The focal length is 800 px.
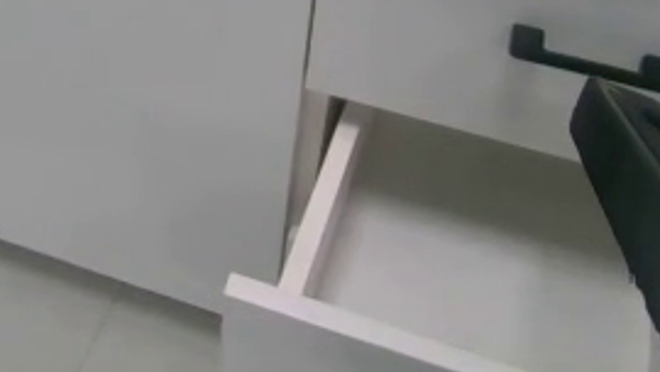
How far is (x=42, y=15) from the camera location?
24.73 inches

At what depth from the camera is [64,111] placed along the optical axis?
721 millimetres

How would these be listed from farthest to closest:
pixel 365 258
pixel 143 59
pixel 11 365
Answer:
1. pixel 11 365
2. pixel 365 258
3. pixel 143 59

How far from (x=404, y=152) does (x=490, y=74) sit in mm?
249

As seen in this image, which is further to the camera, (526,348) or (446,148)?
(446,148)

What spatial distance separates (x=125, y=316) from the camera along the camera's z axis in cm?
102.4

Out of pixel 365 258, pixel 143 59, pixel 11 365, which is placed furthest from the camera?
pixel 11 365

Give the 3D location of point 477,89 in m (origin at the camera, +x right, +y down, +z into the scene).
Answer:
(0.100, -0.069, 0.584)

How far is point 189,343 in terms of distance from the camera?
1018mm

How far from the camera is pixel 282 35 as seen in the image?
58.6cm

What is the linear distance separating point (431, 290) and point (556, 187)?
0.176 m

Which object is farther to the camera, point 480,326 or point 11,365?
point 11,365

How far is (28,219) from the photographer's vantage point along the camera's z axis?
898 mm

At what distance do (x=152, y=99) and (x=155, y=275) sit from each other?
304 mm

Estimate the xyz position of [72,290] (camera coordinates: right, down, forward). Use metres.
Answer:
(-0.342, 0.136, 1.032)

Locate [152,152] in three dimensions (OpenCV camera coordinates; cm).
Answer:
(-16.9, -3.1, 74.2)

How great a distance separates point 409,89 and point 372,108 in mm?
74

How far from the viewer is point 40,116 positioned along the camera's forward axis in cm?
73.7

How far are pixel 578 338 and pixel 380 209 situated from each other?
0.203 metres

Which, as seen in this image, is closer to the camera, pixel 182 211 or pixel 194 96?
pixel 194 96

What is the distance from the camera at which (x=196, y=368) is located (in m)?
1.001

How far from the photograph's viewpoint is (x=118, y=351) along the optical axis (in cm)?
99.9

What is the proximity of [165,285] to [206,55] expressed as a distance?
39.5 centimetres
